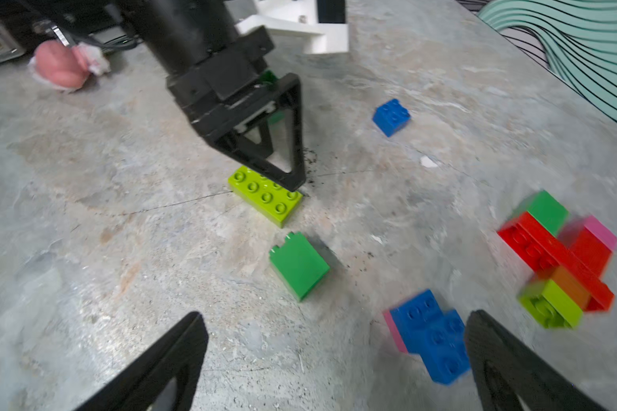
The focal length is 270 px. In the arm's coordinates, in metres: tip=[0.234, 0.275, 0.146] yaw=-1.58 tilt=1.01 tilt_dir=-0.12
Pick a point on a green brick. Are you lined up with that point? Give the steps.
Green brick: pixel (300, 266)
Going straight down, the gripper lands at: (302, 335)
Offset right in the image: about -0.006 m
Offset up in the image: about 0.044 m
Image right, in the arm's axes = (cos(yaw), sin(yaw)) = (cos(-1.58), sin(-1.58)) = (-0.009, -1.000)
Image up, in the arm's axes = (-sin(yaw), cos(yaw)) = (1.000, -0.009)
Move = offset right * image right + offset up * image up = -0.006 * (-0.009, -1.000) + 0.044 * (1.000, -0.009) = (0.044, 0.006) m
New position = tip + move = (0.234, 0.275) + (0.044, 0.006) = (0.278, 0.281) m
Length of the move = sqrt(0.044^2 + 0.006^2) = 0.044 m
Lined up (within 0.02 m)? 0.044 >= 0.02, so no
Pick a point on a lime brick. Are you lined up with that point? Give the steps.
Lime brick: pixel (543, 298)
Going straight down, the gripper lands at: (302, 335)
Offset right in the image: about 0.215 m
Offset up in the image: about 0.030 m
Image right, in the arm's axes = (cos(yaw), sin(yaw)) = (cos(-1.58), sin(-1.58)) = (-0.009, -1.000)
Image up, in the arm's axes = (-sin(yaw), cos(yaw)) = (1.000, -0.009)
Move = offset right * image right + offset up * image up = 0.215 * (-0.009, -1.000) + 0.030 * (1.000, -0.009) = (0.028, -0.215) m
New position = tip + move = (0.234, 0.275) + (0.028, -0.215) = (0.262, 0.060) m
Length of the move = sqrt(0.028^2 + (-0.215)^2) = 0.217 m
Lined up (within 0.02 m)? 0.217 >= 0.02, so no
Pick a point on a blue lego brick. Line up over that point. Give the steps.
Blue lego brick: pixel (392, 116)
Going straight down, the gripper lands at: (302, 335)
Offset right in the image: about 0.092 m
Offset up in the image: about 0.211 m
Image right, in the arm's axes = (cos(yaw), sin(yaw)) = (cos(-1.58), sin(-1.58)) = (-0.009, -1.000)
Image up, in the arm's axes = (-sin(yaw), cos(yaw)) = (1.000, -0.009)
Move = offset right * image right + offset up * image up = 0.092 * (-0.009, -1.000) + 0.211 * (1.000, -0.009) = (0.210, -0.094) m
New position = tip + move = (0.234, 0.275) + (0.210, -0.094) = (0.444, 0.181) m
Length of the move = sqrt(0.210^2 + (-0.094)^2) = 0.230 m
Already lined up (within 0.02 m)? 0.230 >= 0.02, so no
